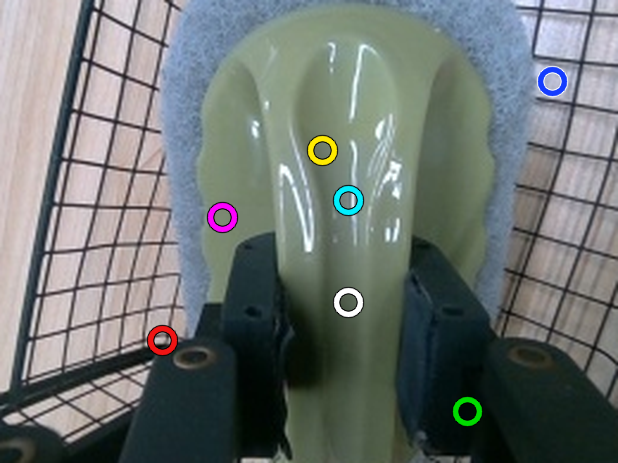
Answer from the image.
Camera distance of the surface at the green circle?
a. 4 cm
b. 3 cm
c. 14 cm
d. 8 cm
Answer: d
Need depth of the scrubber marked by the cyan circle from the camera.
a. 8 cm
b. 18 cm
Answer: a
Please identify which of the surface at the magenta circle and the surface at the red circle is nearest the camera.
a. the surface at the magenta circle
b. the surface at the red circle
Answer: a
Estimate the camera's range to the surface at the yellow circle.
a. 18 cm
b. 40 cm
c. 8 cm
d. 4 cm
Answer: c
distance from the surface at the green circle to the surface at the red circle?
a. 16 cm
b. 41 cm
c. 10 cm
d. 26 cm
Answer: a
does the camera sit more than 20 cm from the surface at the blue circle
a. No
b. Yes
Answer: a
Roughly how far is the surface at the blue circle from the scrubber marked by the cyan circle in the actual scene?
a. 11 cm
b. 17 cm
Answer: a
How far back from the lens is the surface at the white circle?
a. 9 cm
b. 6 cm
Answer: a
